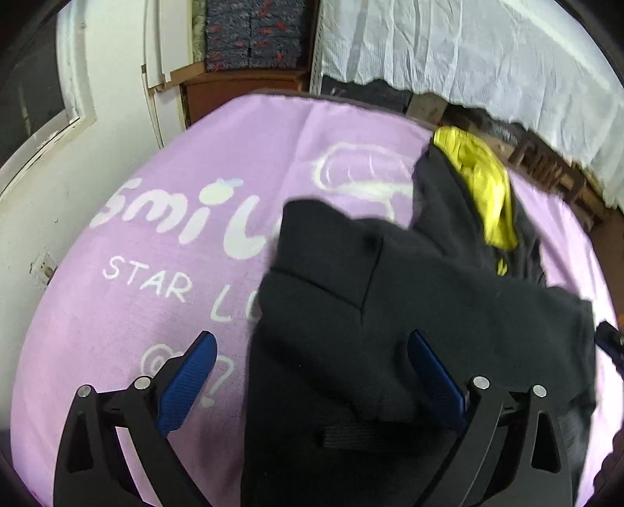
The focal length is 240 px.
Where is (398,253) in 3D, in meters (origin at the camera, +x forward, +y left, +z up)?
(0.122, -0.045, 0.006)

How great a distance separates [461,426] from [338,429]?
0.171 ft

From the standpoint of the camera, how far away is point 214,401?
10.3 centimetres

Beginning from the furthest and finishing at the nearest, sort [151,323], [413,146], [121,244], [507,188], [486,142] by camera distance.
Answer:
1. [486,142]
2. [413,146]
3. [507,188]
4. [121,244]
5. [151,323]

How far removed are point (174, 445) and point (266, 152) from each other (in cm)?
27.1

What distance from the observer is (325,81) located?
81.7 centimetres

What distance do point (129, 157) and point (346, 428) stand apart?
1175 mm

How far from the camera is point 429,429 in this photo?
8.0cm

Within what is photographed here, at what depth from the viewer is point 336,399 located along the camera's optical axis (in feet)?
0.301

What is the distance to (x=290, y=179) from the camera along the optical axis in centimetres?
21.6

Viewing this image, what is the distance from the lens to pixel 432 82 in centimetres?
62.7

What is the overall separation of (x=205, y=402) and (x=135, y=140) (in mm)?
1142

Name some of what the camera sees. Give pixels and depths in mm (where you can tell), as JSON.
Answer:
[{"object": "purple blanket", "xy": [155, 312], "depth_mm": 126}, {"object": "black jacket", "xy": [410, 304], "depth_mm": 117}, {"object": "window", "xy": [35, 101]}]

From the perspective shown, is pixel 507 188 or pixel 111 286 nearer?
pixel 111 286

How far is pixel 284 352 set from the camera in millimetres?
103

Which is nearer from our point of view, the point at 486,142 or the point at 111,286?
the point at 111,286

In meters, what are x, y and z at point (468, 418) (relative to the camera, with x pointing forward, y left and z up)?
(0.051, -0.048, -0.047)

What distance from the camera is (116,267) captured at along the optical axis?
13.9cm
